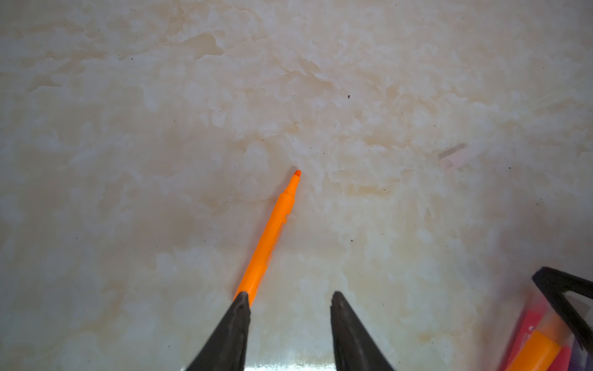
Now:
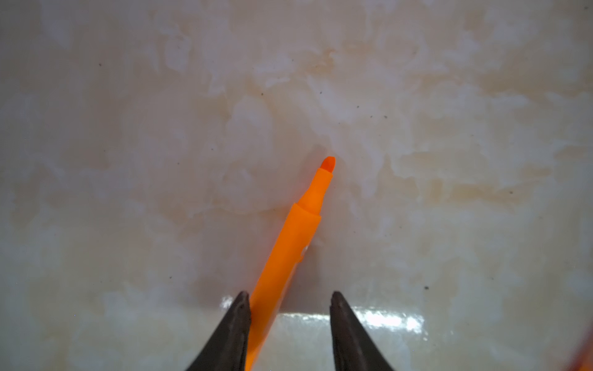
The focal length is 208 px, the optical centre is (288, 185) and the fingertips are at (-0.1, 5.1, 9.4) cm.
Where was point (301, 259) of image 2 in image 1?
[285, 222]
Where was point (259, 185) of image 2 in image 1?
[261, 186]
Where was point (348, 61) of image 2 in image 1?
[305, 128]
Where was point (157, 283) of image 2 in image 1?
[195, 244]
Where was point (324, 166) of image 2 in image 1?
[295, 174]
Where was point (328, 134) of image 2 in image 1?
[297, 160]
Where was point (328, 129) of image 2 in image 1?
[296, 158]
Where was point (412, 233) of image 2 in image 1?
[341, 211]
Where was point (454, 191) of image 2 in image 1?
[359, 189]
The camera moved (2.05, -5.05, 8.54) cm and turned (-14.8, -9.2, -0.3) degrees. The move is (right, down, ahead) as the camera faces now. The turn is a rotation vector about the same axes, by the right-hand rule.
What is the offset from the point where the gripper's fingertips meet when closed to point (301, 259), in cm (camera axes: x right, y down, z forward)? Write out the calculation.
Match in image 1: (285, 222)
Lens distortion: small
Without the rotation = (285, 222) rotated by (14.8, 9.2, 0.3) degrees = (319, 168)
Disparity in y = 168 − 259 = -91 px
Pixels from centre = 168 − 185 = -17 px
Depth = (focal length × move down − pixels from centre × move ahead) ÷ disparity = (208 × (-5.05) − (-17) × 8.54) ÷ (-91) = (-1050.4 − (-145.18)) ÷ (-91) = -905.22 ÷ (-91) = 9.9 cm
Right of the camera ≈ 0.6 cm
Down from the camera ≈ 3.3 cm
From the fingertips = (right, down, depth) − fingertips = (0.6, 3.3, 9.9) − (-0.1, 5.1, 9.4) = (0.7, -1.8, 0.5) cm
Would the fingertips close on that exact spot? maybe
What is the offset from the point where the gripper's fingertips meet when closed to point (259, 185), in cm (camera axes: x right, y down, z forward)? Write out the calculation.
Match in image 1: (261, 186)
Lens distortion: small
Without the rotation = (261, 186) rotated by (14.8, 9.2, 0.3) degrees = (295, 131)
Disparity in y = 131 − 185 = -54 px
Pixels from centre = 131 − 185 = -54 px
Depth = (focal length × move down − pixels from centre × move ahead) ÷ disparity = (208 × (-5.05) − (-54) × 8.54) ÷ (-54) = (-1050.4 − (-461.16)) ÷ (-54) = -589.24 ÷ (-54) = 10.9 cm
Right of the camera = (x − centre x) × depth ÷ focal length = (259 − 288) × 10.9 ÷ 208 = -1.5 cm
Down from the camera = (y − centre y) × depth ÷ focal length = (185 − 185) × 10.9 ÷ 208 = 0.0 cm
From the fingertips = (right, down, depth) − fingertips = (-1.5, 0.0, 10.9) − (-0.1, 5.1, 9.4) = (-1.4, -5.1, 1.5) cm
Would the fingertips close on that exact spot? no
